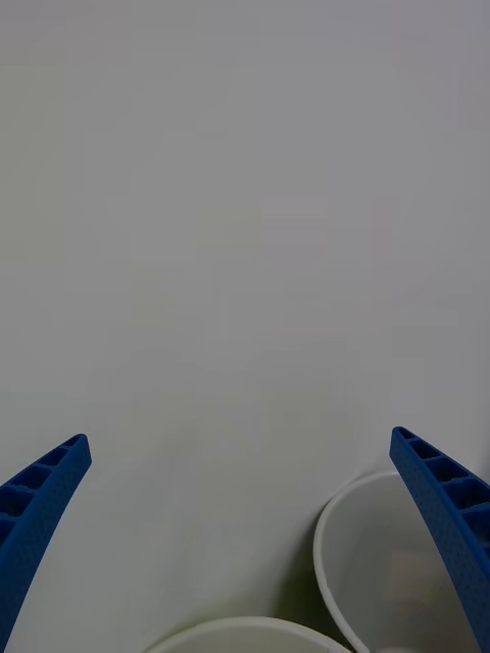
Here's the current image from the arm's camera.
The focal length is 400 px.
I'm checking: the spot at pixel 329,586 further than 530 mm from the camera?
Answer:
no
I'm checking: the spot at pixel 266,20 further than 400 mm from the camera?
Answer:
no
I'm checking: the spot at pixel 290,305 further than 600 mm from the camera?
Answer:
no
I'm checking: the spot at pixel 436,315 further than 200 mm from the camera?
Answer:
yes
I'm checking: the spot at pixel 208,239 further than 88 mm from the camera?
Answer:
yes
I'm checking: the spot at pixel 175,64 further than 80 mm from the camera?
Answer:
yes
